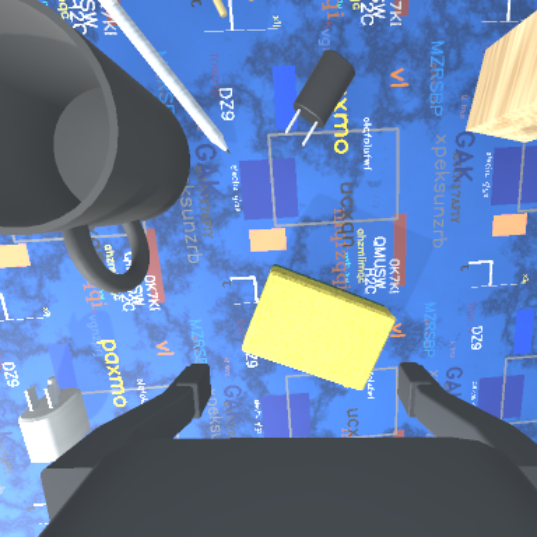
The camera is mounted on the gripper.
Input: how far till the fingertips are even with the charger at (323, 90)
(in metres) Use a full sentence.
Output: The gripper's remaining advance to be level with the charger at (323, 90) is 0.060m.
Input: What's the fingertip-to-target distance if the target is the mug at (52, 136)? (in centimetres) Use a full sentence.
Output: The mug at (52, 136) is located 21.2cm from the end effector's fingertips.
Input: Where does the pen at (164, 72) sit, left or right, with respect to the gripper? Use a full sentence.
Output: The lateral correction needed for the pen at (164, 72) is to the left.
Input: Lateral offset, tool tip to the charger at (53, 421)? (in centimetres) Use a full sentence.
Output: The side-to-side move that centers the gripper on the charger at (53, 421) is 16.2cm left.
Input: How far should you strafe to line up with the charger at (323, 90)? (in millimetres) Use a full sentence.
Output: The left/right gap between the gripper fingers and the charger at (323, 90) measures 12mm right.
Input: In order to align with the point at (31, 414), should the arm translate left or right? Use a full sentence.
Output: With the gripper as reference, the point at (31, 414) sits to the left.
